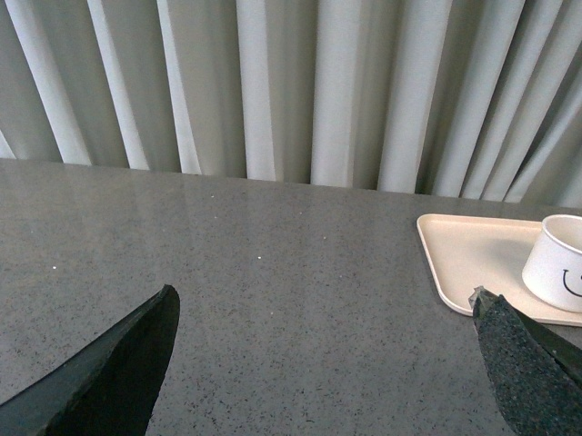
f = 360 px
The camera sees the mug at a depth of 397 mm.
With the gripper as reference, the mug sits to the right.
